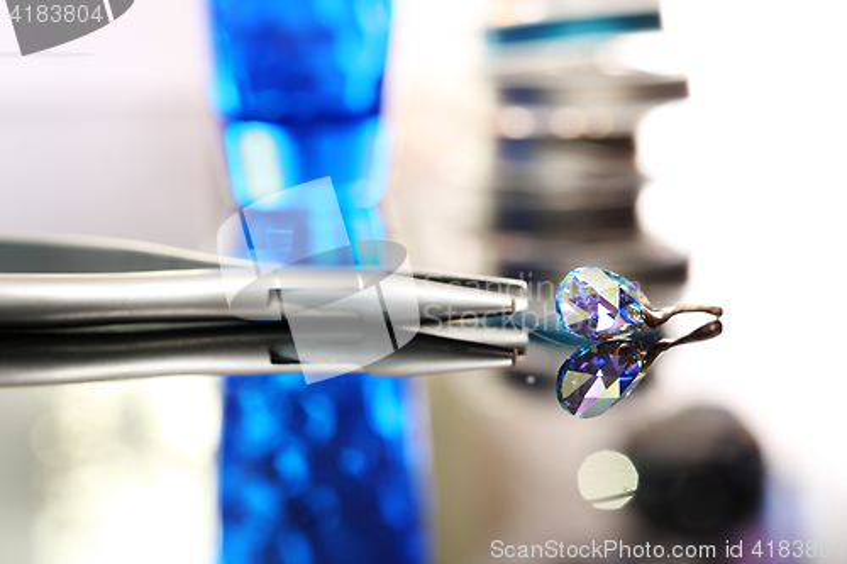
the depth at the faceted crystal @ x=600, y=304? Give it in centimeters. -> ~18 cm
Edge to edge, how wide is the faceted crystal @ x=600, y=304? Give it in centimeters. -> ~1 cm
